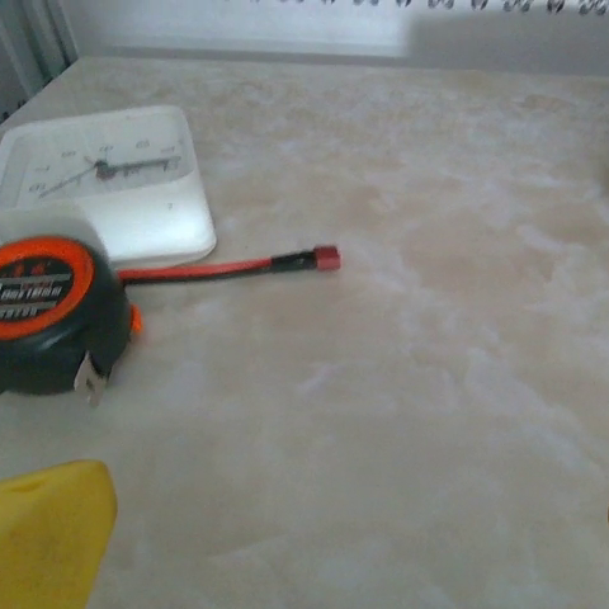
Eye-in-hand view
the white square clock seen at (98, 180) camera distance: 21.8 cm.
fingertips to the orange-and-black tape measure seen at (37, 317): 12.6 cm.
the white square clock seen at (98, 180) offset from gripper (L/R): 11.7 cm to the left.
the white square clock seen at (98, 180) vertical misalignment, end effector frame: 2.7 cm up.
